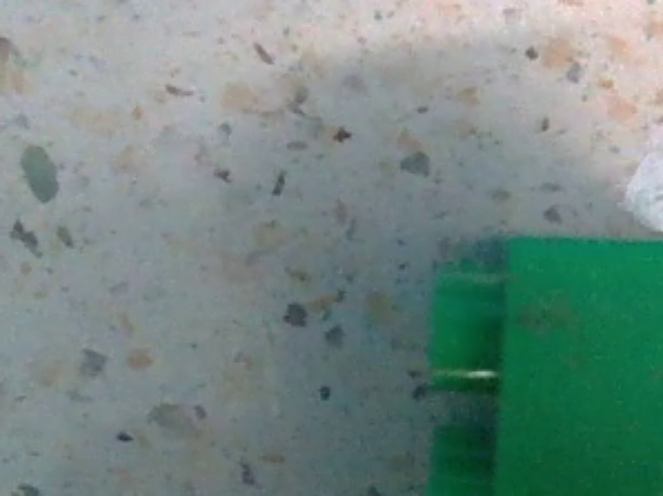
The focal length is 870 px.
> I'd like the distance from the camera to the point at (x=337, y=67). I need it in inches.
3.5
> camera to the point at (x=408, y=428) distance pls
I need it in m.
0.090
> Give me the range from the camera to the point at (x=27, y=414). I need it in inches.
3.6
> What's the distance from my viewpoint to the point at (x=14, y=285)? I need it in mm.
91
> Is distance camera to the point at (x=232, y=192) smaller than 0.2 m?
yes
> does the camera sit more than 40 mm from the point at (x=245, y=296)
yes
